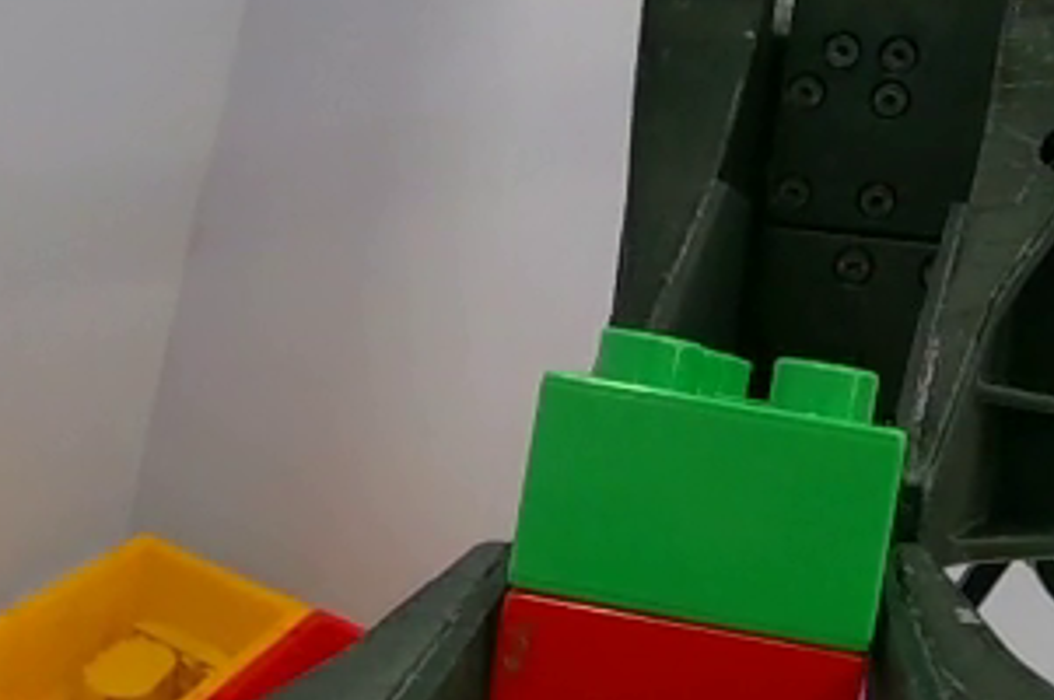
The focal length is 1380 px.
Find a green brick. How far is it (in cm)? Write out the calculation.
Location: (698, 502)
Opposite edges: (533, 455), (892, 517)
Apparent span = sqrt((892 - 533)**2 + (517 - 455)**2) = 364 px
Actual span ~ 2.9 cm
Depth = focal length * actual span / apparent span = 1380 * 2.9 / 364 = 11.0 cm
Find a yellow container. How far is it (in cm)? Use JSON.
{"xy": [85, 677], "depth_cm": 76.5}
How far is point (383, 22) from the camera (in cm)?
83.2
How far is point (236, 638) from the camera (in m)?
0.824
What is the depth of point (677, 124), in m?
0.214
